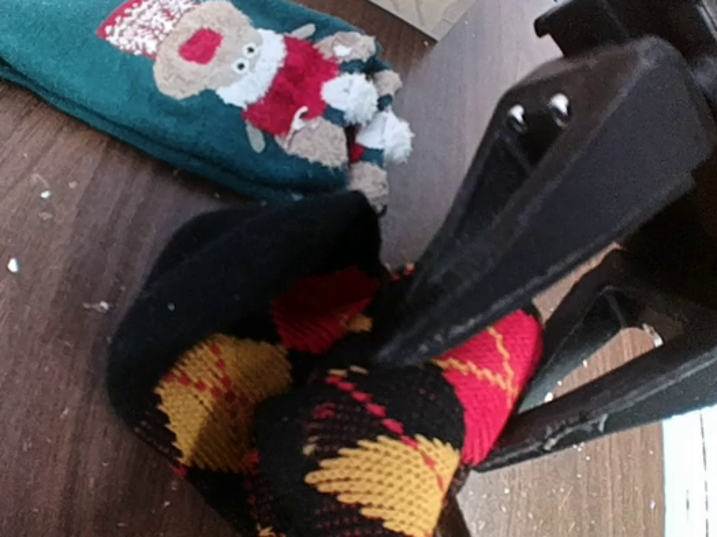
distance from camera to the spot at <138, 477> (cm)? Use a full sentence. In camera coordinates, the spot at <138, 477> has a depth of 8.8 cm.
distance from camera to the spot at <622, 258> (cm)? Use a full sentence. In camera coordinates, the spot at <622, 258> has a depth of 11.9 cm.
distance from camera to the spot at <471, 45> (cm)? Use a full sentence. In camera coordinates, the spot at <471, 45> has a depth of 24.6 cm.
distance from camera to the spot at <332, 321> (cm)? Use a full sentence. In camera coordinates, the spot at <332, 321> has a depth of 10.7 cm.
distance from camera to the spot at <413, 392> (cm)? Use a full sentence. In camera coordinates, the spot at <413, 392> has a depth of 8.0 cm.
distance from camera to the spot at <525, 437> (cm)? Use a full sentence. In camera coordinates, the spot at <525, 437> has a depth of 9.4 cm.
